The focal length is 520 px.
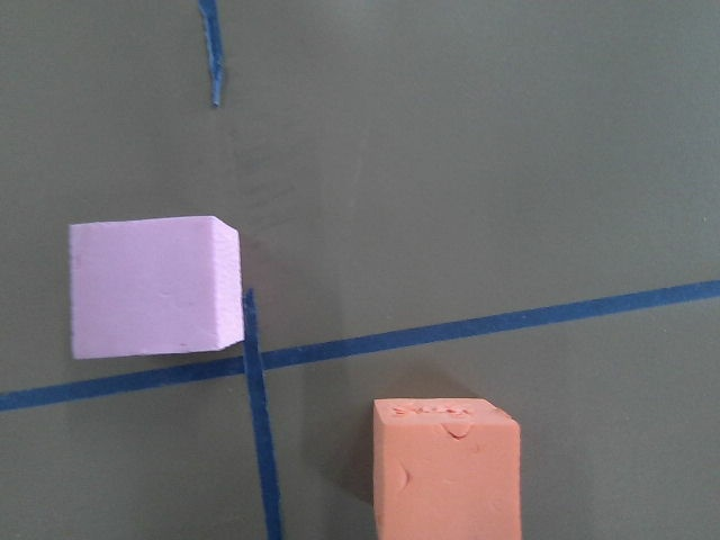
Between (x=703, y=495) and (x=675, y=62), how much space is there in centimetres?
26.1

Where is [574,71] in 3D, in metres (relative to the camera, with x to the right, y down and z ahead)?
(0.130, -0.122, 0.316)

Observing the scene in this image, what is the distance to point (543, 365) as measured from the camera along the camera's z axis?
307 mm

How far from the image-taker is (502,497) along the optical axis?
0.231 m

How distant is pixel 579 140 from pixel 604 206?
1.68 inches

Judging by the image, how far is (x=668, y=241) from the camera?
316 mm

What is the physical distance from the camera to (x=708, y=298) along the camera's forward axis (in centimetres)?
31.2

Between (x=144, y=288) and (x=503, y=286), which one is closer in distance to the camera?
(x=144, y=288)

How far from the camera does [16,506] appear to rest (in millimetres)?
286

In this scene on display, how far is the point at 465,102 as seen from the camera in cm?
31.3

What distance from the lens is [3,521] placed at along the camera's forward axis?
286mm

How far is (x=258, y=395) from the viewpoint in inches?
11.67

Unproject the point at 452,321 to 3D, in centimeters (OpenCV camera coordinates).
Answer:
(5.4, 2.9, 30.6)

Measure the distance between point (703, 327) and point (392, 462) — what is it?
8.42 inches

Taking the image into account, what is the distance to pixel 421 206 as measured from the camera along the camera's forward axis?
1.013 feet

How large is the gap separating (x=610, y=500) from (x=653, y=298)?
0.121m

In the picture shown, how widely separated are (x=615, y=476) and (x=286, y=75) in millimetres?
305

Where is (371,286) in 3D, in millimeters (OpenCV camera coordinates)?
(7, 8, 304)

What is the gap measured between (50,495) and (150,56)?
0.255m

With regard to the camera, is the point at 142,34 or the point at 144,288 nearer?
the point at 144,288

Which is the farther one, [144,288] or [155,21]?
[155,21]
